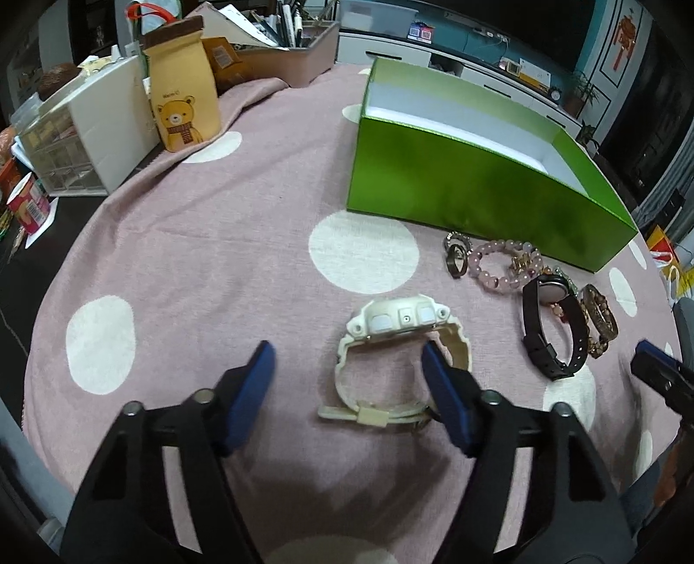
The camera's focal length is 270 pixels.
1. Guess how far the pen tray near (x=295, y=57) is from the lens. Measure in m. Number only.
0.273
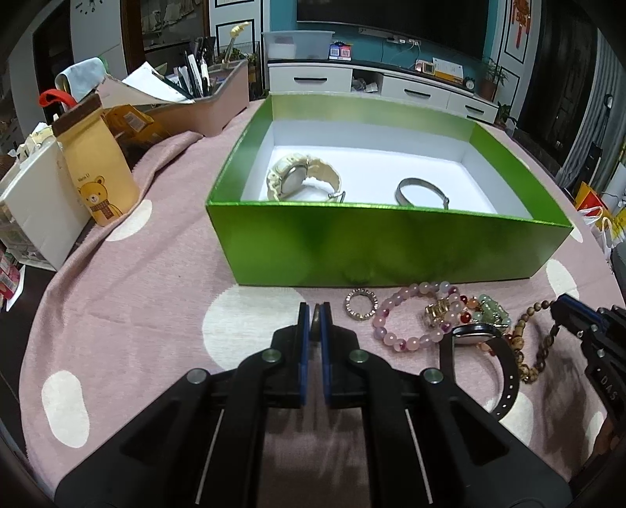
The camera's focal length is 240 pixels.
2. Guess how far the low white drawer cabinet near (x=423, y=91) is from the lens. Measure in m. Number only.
1.438
